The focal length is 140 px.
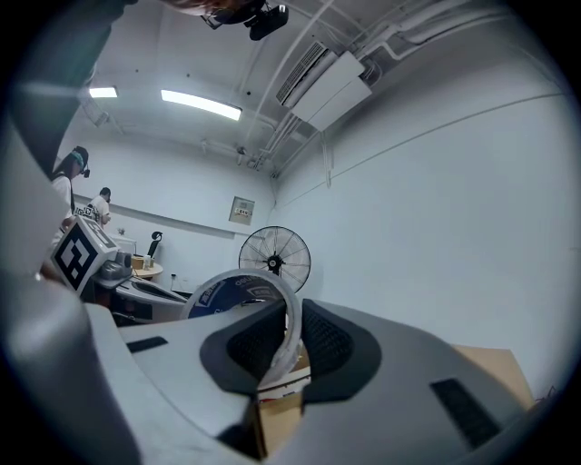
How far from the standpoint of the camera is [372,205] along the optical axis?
1027 mm

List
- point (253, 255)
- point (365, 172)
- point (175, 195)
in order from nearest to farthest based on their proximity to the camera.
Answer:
point (365, 172)
point (253, 255)
point (175, 195)

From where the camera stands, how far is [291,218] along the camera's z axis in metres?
2.18

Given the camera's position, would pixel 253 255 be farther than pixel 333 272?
Yes

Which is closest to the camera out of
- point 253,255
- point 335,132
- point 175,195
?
point 253,255

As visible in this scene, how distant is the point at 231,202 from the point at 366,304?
9.053ft

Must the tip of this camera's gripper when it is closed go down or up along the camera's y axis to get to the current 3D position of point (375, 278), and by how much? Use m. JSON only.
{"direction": "down", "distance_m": 0.278}

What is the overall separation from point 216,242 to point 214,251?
181 mm

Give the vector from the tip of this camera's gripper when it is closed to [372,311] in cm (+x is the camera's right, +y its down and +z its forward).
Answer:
(58.5, 51.1, 72.3)

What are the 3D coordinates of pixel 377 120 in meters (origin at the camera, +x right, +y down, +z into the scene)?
(0.885, -1.181, 1.055)

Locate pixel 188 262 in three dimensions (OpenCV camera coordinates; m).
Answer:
(-1.956, 0.544, 2.185)

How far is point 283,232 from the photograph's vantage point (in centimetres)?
141.9

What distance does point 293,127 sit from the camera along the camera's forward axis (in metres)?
1.84

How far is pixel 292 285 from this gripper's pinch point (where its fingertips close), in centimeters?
131.1

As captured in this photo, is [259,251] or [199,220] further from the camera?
[199,220]

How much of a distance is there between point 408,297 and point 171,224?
335.6 centimetres

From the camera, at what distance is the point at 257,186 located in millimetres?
2914

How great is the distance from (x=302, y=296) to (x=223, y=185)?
251.5 cm

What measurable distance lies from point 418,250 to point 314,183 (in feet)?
4.85

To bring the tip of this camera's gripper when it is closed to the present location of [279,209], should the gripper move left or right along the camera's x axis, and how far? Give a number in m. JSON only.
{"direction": "left", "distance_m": 0.262}

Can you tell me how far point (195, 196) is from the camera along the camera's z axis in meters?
2.27

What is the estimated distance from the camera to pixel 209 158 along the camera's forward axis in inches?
93.91

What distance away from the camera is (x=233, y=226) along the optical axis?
2629mm

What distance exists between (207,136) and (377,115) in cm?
275.0

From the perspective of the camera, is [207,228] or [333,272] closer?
[333,272]

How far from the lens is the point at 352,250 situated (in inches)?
44.09

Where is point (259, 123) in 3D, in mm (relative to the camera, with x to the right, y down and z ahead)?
(-556, -1819, 1897)
